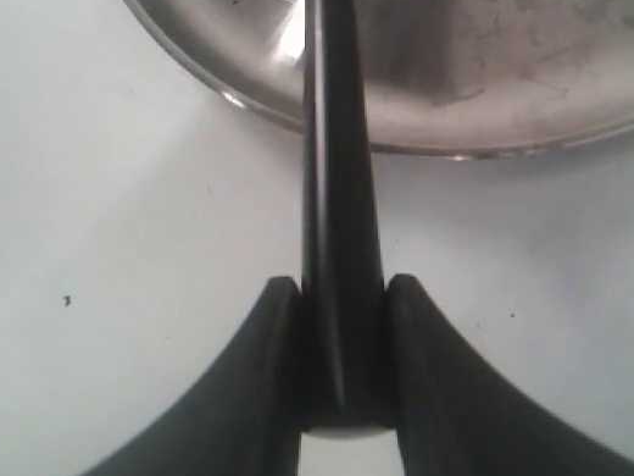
Pixel 482,28 lies at roughly 18.8 cm from the camera.
Of pixel 600,319 and pixel 112,178, the more remote from the camera is pixel 112,178.
The distance between the camera and pixel 599,37 comes out to 17.9 cm.
Taking depth into account, pixel 151,45 and pixel 24,205 are 7.4 cm apart.
The range from the camera to pixel 151,45 is 22.1 cm.
The depth of pixel 24,205 is 22.0 cm.
